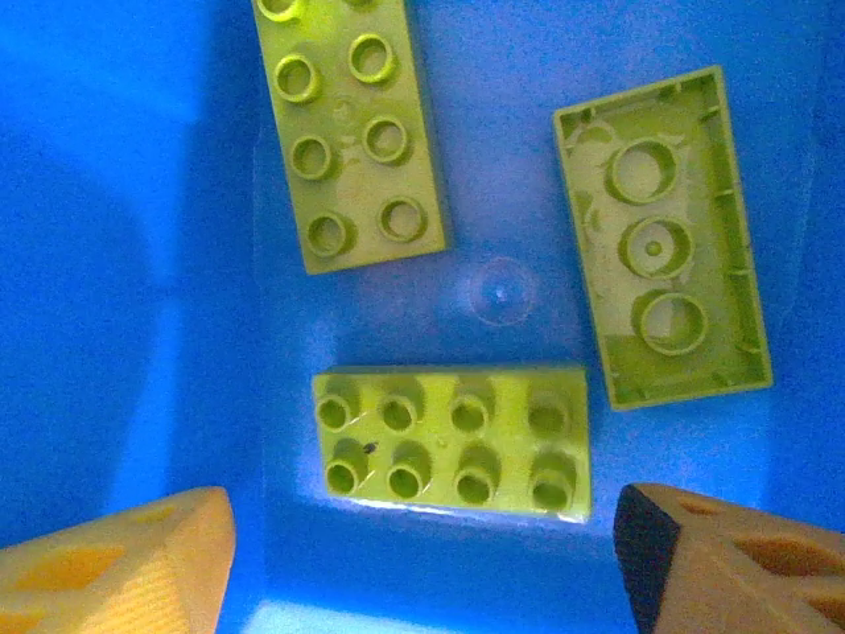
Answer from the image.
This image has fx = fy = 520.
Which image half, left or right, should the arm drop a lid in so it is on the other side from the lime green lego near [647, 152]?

left

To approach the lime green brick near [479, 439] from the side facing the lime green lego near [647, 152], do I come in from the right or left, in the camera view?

right

